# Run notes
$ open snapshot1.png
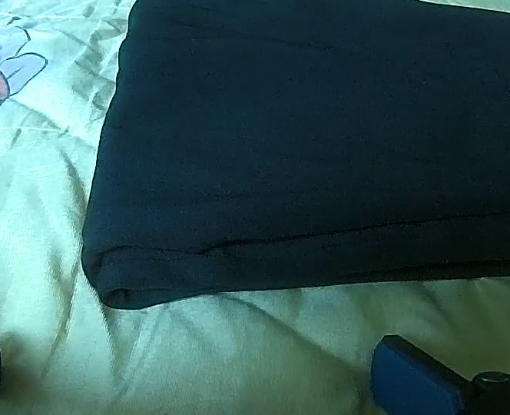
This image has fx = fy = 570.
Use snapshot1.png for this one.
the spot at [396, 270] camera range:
0.168 metres.
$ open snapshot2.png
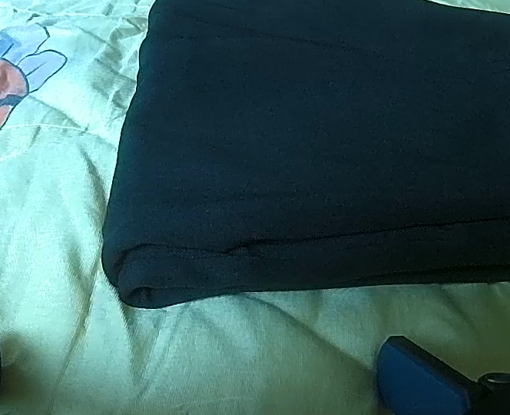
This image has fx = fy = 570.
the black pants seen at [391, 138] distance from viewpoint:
0.196 metres.
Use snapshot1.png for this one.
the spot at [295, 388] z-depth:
0.138 metres.
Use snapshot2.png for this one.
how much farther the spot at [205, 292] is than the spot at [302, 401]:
0.023 metres.
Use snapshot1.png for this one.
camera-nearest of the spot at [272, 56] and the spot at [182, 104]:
The spot at [182, 104].
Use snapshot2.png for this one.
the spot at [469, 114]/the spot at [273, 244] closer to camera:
The spot at [273, 244].
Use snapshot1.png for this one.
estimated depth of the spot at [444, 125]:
0.210 metres.
